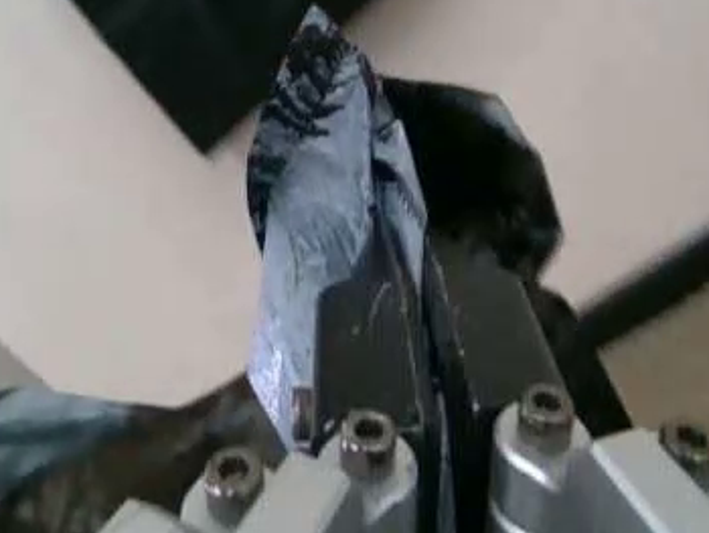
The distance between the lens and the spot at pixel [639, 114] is 23 inches.
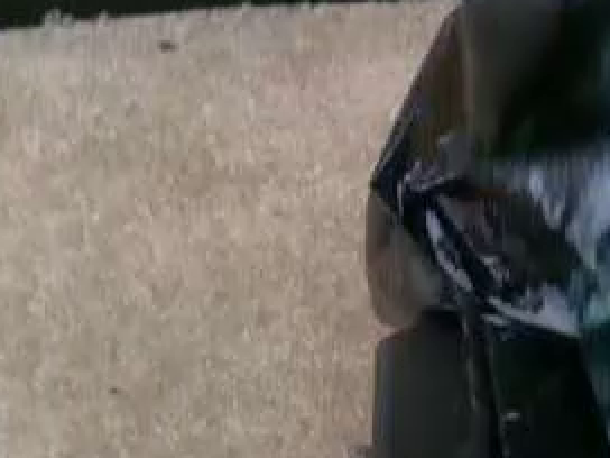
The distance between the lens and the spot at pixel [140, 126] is 18 inches.
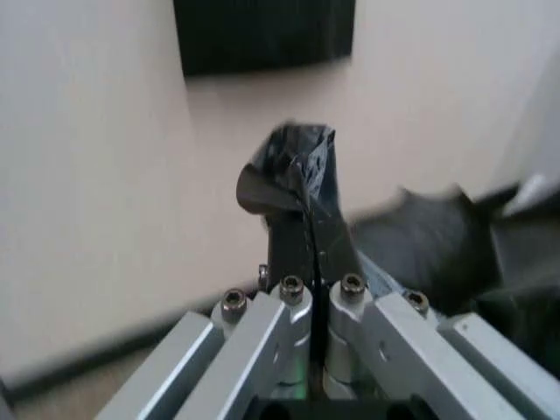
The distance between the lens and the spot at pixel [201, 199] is 21 inches.
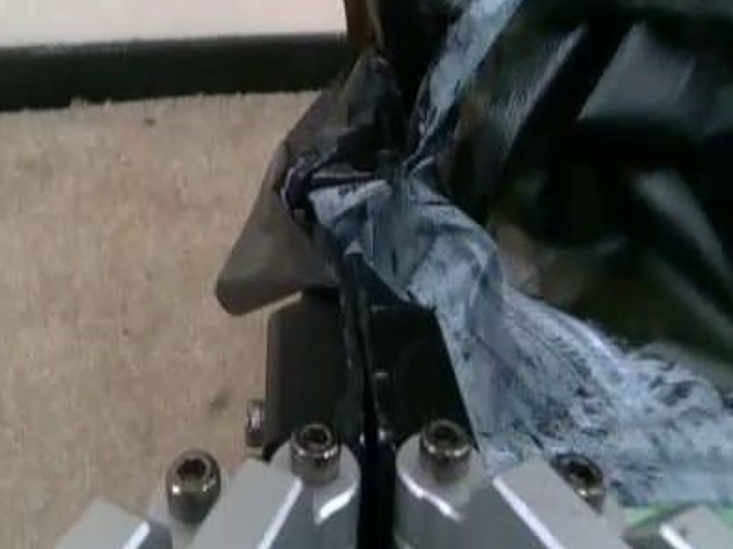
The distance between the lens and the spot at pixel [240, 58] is 25 inches.
